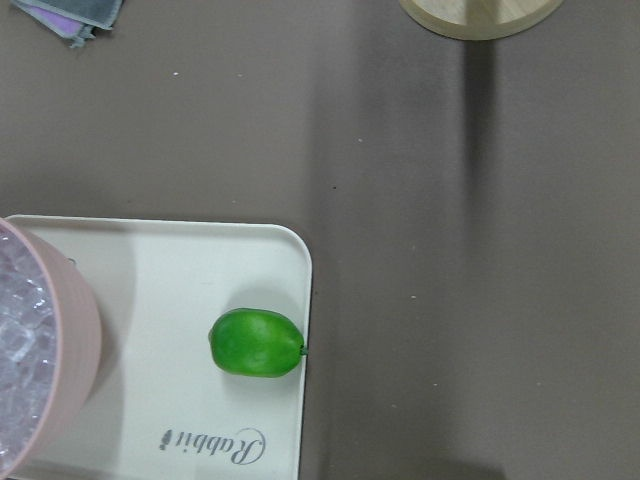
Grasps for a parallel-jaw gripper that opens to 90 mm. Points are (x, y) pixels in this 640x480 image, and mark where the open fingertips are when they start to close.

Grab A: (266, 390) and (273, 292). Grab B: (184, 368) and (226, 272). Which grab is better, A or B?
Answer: A

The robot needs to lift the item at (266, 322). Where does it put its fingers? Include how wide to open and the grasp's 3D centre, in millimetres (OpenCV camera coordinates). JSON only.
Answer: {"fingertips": [[258, 387], [268, 295]], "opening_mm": 69, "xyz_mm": [-44, 78, 354]}

